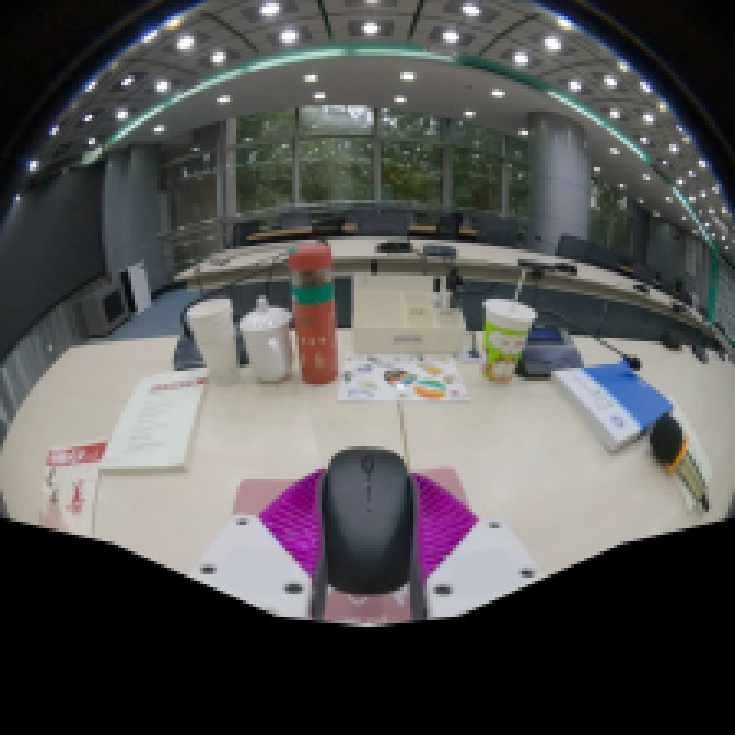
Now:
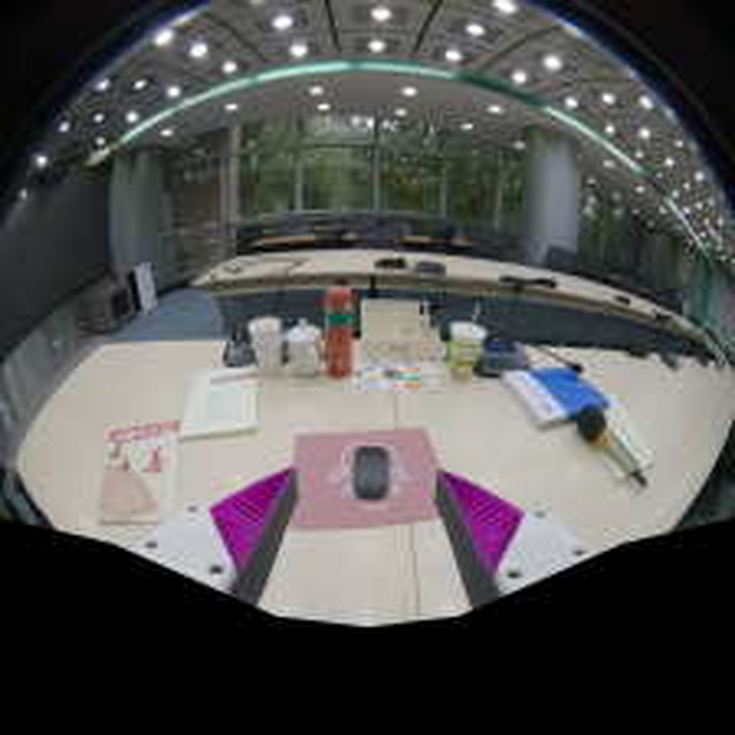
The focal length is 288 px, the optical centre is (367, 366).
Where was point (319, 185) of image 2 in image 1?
[321, 182]
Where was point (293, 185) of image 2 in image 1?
[292, 179]
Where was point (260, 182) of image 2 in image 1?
[260, 180]
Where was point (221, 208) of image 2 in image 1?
[217, 204]
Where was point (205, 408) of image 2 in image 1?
[133, 428]
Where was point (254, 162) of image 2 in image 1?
[252, 159]
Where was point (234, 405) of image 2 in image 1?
[166, 425]
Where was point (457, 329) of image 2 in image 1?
[495, 308]
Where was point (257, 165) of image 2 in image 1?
[256, 163]
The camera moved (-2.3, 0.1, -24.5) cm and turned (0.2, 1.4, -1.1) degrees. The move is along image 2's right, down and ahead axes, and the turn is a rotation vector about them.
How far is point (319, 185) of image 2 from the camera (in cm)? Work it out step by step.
Same point in image 1: (321, 182)
Lens distortion: too large to triangulate
Depth ≈ 425.3 cm
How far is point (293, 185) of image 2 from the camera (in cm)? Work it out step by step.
Same point in image 1: (292, 179)
Lens distortion: too large to triangulate
Depth ≈ 415.2 cm
